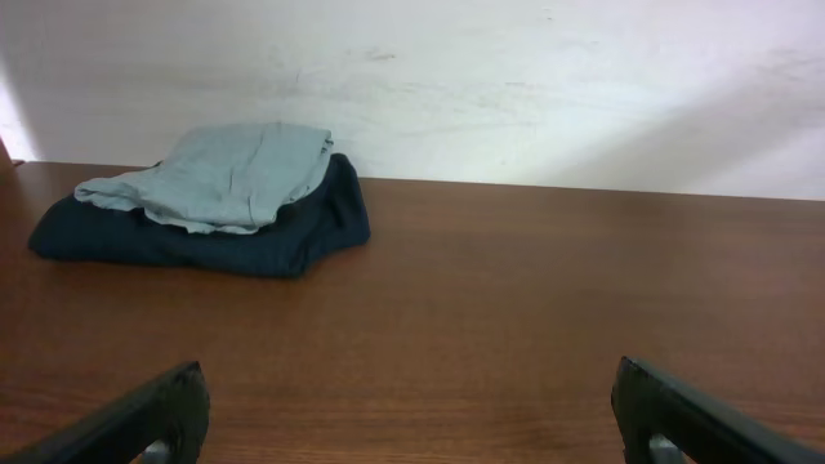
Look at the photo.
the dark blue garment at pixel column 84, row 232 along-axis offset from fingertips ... 0.28 m
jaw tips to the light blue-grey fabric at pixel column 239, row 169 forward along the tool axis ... 0.35 m
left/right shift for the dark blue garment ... left 0.31 m
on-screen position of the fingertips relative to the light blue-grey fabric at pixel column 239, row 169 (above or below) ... below
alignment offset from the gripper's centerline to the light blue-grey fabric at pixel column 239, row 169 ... left 0.18 m, then down 0.06 m
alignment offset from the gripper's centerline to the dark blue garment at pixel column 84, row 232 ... left 0.31 m, then down 0.10 m
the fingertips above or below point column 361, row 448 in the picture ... above
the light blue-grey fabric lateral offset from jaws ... left 0.18 m
